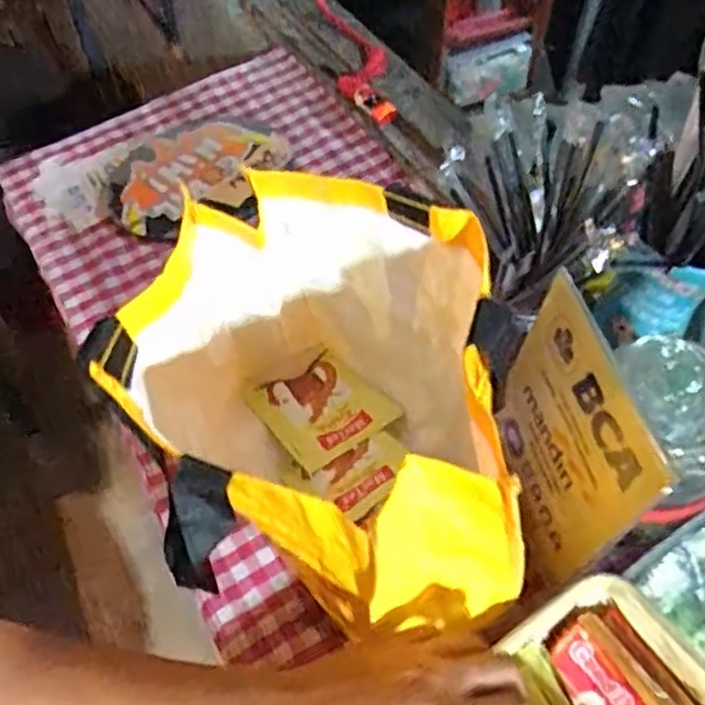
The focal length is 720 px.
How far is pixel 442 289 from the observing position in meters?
0.46

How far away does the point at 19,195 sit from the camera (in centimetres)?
79.8

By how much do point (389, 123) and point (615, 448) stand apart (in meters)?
0.52

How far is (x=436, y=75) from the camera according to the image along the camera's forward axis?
7.101 feet

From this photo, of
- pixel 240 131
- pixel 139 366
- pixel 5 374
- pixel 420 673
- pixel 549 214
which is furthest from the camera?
pixel 5 374

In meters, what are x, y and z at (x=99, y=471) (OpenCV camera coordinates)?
(-0.537, 0.251, 1.527)

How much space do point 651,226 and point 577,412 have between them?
167 millimetres

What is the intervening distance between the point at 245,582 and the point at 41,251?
41.3 centimetres

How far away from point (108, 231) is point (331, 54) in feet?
1.20

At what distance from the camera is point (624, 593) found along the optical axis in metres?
0.45

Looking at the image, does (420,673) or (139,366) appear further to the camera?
(139,366)

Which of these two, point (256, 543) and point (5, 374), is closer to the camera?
point (256, 543)

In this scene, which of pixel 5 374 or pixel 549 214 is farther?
pixel 5 374

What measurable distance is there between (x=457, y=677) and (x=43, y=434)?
4.651ft

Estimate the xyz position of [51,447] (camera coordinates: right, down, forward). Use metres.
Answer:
(-0.651, 0.204, 1.555)

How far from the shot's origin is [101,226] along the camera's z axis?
2.482ft

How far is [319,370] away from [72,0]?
143.2 centimetres

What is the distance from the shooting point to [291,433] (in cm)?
58.8

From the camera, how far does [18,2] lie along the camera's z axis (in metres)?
1.65

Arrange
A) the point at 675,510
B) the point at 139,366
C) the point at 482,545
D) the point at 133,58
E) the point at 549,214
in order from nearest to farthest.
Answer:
1. the point at 482,545
2. the point at 139,366
3. the point at 675,510
4. the point at 549,214
5. the point at 133,58

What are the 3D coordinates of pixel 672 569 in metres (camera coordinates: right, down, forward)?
(0.221, 0.150, 0.497)

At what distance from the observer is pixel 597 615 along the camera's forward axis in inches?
18.13

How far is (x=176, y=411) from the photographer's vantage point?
0.52 m
